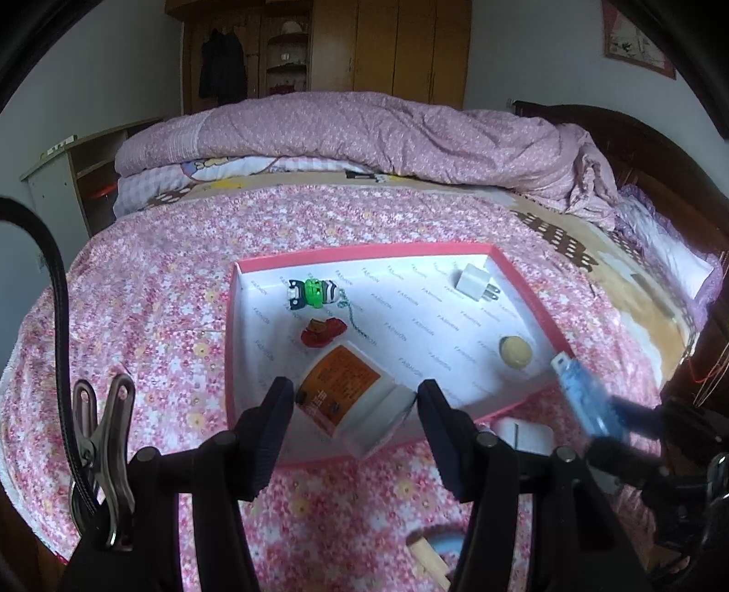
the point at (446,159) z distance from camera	25.4 inches
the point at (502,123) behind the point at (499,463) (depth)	21.7 inches
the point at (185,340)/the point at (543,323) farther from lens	the point at (543,323)
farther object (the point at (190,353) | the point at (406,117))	the point at (406,117)
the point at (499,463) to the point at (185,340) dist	9.1 inches
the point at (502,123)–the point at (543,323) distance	26.4 inches
